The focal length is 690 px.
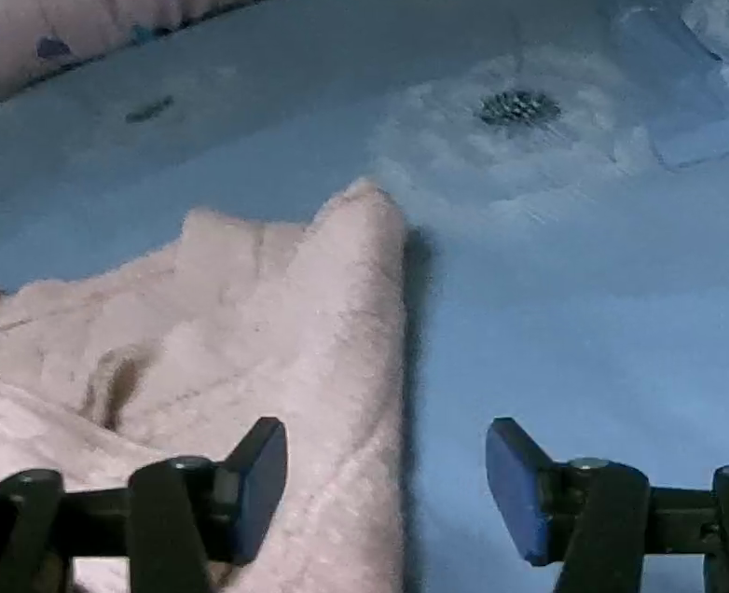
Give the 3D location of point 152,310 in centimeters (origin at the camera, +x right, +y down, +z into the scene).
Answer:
(-11.1, 0.8, 35.1)

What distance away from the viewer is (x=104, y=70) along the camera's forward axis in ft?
2.556

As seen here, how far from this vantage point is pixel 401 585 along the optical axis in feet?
0.656

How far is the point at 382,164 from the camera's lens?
396mm

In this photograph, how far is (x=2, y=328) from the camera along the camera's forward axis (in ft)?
1.251

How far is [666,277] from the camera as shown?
265mm

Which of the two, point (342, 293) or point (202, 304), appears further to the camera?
point (202, 304)

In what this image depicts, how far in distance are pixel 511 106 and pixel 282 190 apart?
147mm

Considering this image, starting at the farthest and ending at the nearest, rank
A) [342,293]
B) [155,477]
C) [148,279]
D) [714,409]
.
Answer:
[148,279], [342,293], [714,409], [155,477]

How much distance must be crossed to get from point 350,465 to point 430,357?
0.199ft

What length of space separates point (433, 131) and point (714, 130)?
16.7cm

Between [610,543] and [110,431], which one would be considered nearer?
[610,543]

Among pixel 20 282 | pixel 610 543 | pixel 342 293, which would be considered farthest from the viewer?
pixel 20 282

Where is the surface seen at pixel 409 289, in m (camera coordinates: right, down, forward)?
(0.020, -0.003, 0.308)

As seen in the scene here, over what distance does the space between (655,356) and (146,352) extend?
0.227 m

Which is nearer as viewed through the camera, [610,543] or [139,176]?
[610,543]

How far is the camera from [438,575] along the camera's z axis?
0.202 meters

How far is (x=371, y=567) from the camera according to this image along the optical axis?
7.94 inches

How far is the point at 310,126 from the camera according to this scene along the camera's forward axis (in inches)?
17.94

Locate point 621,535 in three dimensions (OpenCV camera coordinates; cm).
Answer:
(3.0, 2.9, 7.5)

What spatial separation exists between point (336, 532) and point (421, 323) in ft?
0.341

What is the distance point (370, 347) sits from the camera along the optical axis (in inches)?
10.25

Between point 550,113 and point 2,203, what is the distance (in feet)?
1.547
